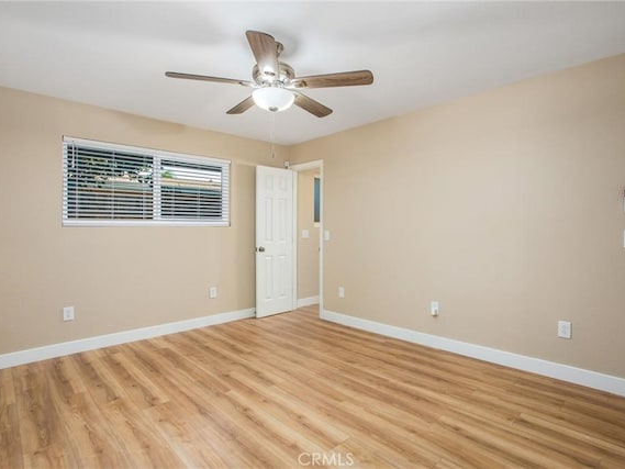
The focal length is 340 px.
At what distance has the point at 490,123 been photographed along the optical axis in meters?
3.10

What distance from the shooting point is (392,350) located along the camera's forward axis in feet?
11.3

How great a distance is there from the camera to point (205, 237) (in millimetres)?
4460

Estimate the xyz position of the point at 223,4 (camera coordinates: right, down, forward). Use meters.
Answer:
(-0.51, -1.32, 1.99)

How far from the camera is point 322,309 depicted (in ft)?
15.7

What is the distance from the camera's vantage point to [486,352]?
10.3ft

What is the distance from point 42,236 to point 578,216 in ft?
15.5

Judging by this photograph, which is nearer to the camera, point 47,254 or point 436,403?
point 436,403

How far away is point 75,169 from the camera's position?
356cm

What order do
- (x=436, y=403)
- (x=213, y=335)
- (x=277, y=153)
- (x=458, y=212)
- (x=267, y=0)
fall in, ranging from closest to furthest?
(x=267, y=0), (x=436, y=403), (x=458, y=212), (x=213, y=335), (x=277, y=153)

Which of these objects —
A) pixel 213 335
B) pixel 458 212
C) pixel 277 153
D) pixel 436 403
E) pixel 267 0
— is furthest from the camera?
pixel 277 153

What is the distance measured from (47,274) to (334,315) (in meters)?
3.17

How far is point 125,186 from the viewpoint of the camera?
387 cm

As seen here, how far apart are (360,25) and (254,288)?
363cm

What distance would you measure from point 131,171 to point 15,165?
0.96m

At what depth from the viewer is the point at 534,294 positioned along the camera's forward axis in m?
2.83

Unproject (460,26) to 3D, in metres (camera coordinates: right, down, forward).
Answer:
(0.95, -1.32, 2.13)

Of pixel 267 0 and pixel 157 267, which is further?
pixel 157 267

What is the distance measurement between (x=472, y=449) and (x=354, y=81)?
2.33 meters

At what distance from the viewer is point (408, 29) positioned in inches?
85.7

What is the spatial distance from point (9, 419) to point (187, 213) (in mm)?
2525

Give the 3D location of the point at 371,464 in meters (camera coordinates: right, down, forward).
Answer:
(0.32, 1.21, 1.79)

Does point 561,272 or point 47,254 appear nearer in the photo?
point 561,272
